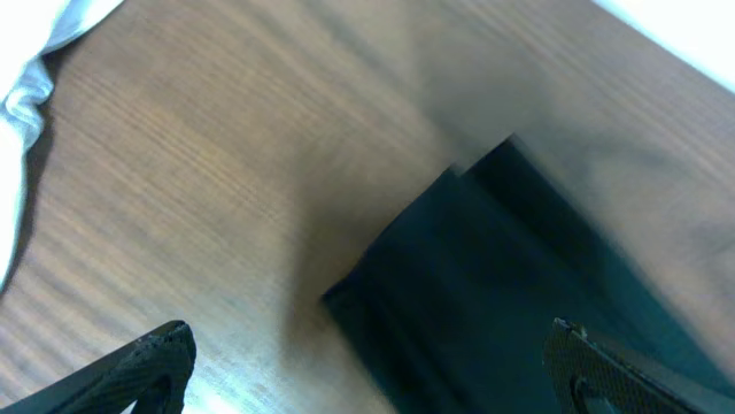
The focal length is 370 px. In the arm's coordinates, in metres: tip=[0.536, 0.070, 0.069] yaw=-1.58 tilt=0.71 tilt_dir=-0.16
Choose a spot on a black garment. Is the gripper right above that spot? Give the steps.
Black garment: at (488, 262)
Going straight down, the gripper lands at: (346, 322)
Offset right in the picture: about 0.069 m
Offset up in the picture: about 0.029 m
Picture right, in the arm's axes = (cos(yaw), sin(yaw)) = (cos(-1.58), sin(-1.58)) = (-0.009, -1.000)
Picture up, in the arm's axes = (-sin(yaw), cos(yaw)) = (1.000, -0.009)
Move = offset right * picture right + offset up * picture up = 0.069 * (-0.009, -1.000) + 0.029 * (1.000, -0.009) = (0.028, -0.069) m
Goal = tip + move = (0.536, 0.070) + (0.028, -0.069) = (0.564, 0.001) m
Length of the move = sqrt(0.028^2 + (-0.069)^2) = 0.074 m
Lined up (within 0.02 m)? 0.074 >= 0.02, so no
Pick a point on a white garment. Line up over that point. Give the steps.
White garment: at (41, 23)
Going straight down, the gripper lands at: (346, 322)
Offset right in the picture: about -0.143 m
Offset up in the picture: about 0.132 m
Picture right, in the arm's axes = (cos(yaw), sin(yaw)) = (cos(-1.58), sin(-1.58)) = (-0.009, -1.000)
Picture up, in the arm's axes = (-sin(yaw), cos(yaw)) = (1.000, -0.009)
Move = offset right * picture right + offset up * picture up = -0.143 * (-0.009, -1.000) + 0.132 * (1.000, -0.009) = (0.133, 0.142) m
Goal = tip + move = (0.536, 0.070) + (0.133, 0.142) = (0.669, 0.212) m
Length of the move = sqrt(0.133^2 + 0.142^2) = 0.195 m
Lined up before the move (within 0.02 m)? 0.195 >= 0.02, so no
